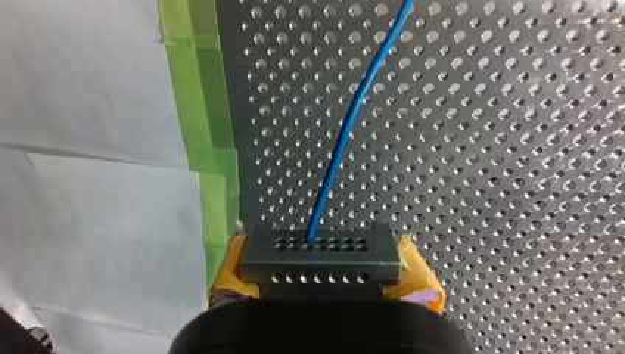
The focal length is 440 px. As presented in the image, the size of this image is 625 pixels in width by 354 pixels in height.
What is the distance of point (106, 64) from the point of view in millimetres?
406

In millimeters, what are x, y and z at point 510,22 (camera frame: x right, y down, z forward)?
(145, -123, 330)

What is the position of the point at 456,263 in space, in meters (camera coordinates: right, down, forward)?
(0.136, 0.071, 0.427)

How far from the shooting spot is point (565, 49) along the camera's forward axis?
33.1cm

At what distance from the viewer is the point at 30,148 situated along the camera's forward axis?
1.545 feet

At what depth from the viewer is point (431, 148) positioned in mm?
382

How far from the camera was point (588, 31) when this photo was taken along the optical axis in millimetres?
323

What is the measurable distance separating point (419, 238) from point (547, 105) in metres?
0.158

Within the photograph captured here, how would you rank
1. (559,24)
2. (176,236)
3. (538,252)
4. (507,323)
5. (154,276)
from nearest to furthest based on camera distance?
1. (559,24)
2. (538,252)
3. (507,323)
4. (176,236)
5. (154,276)

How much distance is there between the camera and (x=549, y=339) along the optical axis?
44.5 cm

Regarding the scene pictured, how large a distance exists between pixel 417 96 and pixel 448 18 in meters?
0.062

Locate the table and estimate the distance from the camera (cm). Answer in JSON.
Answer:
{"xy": [516, 148], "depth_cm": 36.9}

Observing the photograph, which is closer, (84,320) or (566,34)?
(566,34)

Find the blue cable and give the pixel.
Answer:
[347,139]

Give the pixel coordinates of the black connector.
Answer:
[322, 255]

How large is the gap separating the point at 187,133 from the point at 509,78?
0.283 meters

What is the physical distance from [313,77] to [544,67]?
0.179 metres

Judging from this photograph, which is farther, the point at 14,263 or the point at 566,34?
the point at 14,263

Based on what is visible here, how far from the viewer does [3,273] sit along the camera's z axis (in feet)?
1.913

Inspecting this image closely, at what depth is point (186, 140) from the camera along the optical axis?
0.423 m
